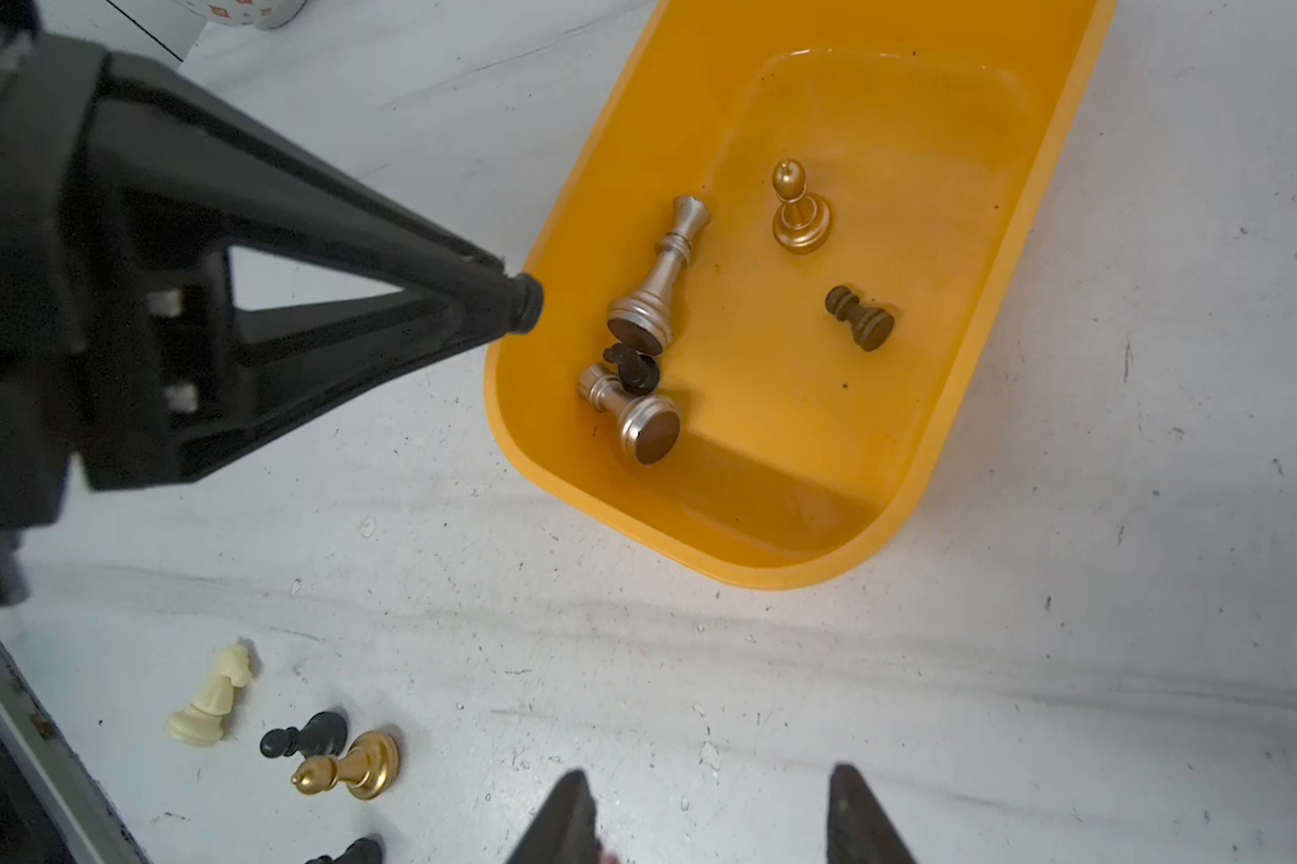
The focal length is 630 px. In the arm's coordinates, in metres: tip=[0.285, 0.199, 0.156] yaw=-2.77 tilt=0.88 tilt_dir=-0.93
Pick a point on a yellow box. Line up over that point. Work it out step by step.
Yellow box: at (874, 34)
Going straight down, the gripper lands at: (826, 754)
Error right in the picture ≈ 0.042 m
Error up in the picture ≈ 0.275 m
Picture right, in the arm's axes = (cos(yaw), sin(yaw)) = (cos(-2.77), sin(-2.77)) = (-0.932, -0.363)
Picture up, in the arm's axes = (-sin(yaw), cos(yaw)) = (0.363, -0.932)
Move = error right × picture right + error up × picture up = 0.042 × (-0.932, -0.363) + 0.275 × (0.363, -0.932) = (0.061, -0.272) m
Target = tip + move = (0.285, 0.199) + (0.061, -0.272) = (0.346, -0.073) m
Distance to move = √(0.061² + (-0.272)²) = 0.279 m
Already lined up (within 0.02 m)? 0.279 ≥ 0.02, so no
